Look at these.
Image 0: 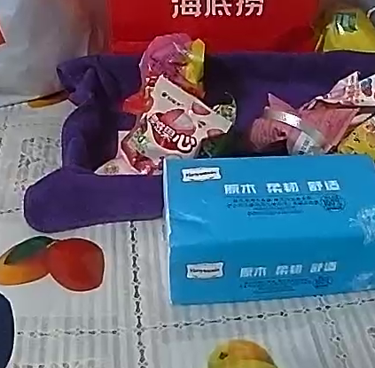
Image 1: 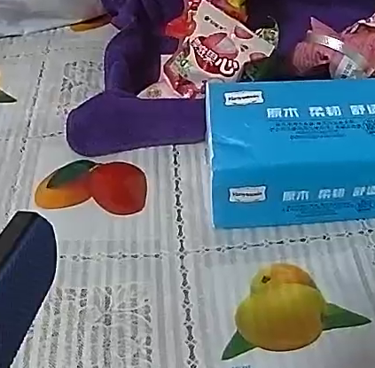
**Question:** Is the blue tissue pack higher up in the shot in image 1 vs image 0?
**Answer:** yes

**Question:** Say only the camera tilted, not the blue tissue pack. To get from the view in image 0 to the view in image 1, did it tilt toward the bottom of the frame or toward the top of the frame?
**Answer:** toward the bottom of the frame

